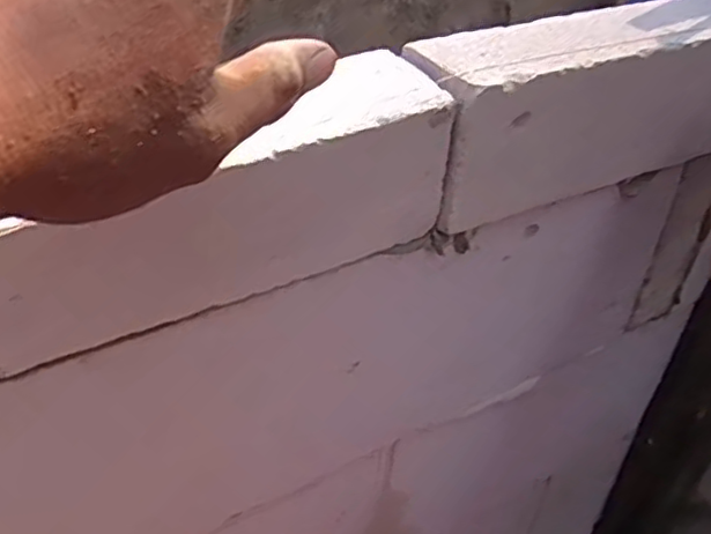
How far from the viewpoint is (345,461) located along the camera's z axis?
1.962 ft

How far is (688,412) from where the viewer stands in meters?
0.860

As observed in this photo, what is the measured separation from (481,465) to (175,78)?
2.025 feet

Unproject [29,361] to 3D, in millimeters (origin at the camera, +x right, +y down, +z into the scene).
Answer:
(-158, 45, 377)

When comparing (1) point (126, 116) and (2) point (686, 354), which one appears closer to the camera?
(1) point (126, 116)

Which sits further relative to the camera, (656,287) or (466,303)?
(656,287)

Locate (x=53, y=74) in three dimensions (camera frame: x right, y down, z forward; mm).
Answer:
(-63, -40, 159)

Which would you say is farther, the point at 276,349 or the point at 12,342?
the point at 276,349

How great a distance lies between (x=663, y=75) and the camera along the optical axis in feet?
1.774

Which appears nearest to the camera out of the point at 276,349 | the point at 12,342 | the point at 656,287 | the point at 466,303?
the point at 12,342

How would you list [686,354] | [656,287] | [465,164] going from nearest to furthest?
[465,164] < [656,287] < [686,354]

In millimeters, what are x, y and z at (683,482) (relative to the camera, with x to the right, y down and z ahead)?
(394, 258, 940)

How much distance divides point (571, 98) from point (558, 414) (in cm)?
37.3

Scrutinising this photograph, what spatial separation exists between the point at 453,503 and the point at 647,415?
28.5 cm

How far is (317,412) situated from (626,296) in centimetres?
32.3

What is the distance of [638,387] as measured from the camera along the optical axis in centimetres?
83.2

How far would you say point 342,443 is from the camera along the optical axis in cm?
58.8

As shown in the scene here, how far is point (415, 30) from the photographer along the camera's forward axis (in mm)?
2307

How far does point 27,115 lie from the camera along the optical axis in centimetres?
15.6

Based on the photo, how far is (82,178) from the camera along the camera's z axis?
174 millimetres

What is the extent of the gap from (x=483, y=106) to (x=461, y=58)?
0.037m

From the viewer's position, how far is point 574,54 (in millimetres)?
481

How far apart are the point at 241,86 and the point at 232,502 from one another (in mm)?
429
